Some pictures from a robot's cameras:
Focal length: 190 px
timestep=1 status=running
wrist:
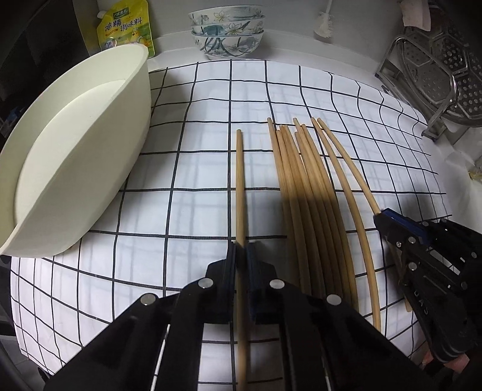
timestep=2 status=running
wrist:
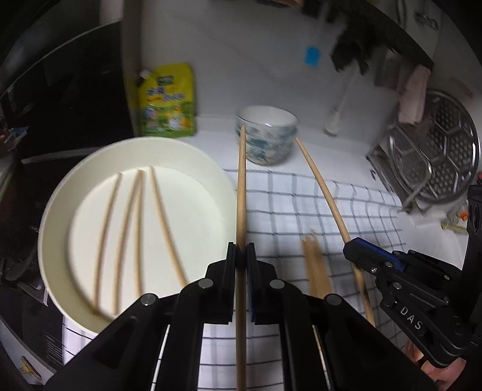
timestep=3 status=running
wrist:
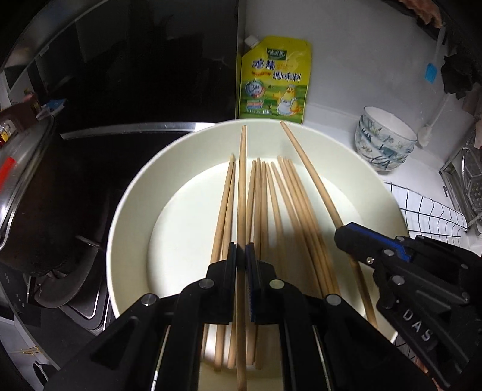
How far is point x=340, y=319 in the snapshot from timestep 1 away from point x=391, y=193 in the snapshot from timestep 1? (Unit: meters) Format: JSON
{"result_m": 0.172}
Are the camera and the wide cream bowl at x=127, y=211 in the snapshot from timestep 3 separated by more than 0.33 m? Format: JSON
{"result": false}
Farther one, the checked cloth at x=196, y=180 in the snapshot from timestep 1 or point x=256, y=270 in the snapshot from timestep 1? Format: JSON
{"result": "checked cloth at x=196, y=180 in the snapshot from timestep 1"}
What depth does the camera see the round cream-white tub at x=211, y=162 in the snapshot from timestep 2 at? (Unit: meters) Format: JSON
{"result_m": 0.250}
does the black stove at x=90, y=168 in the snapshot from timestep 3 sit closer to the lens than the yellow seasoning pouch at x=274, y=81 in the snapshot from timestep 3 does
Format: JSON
{"result": true}
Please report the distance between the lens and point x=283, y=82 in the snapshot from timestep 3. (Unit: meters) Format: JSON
{"result_m": 0.273}
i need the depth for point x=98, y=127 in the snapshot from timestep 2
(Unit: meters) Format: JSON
{"result_m": 0.299}
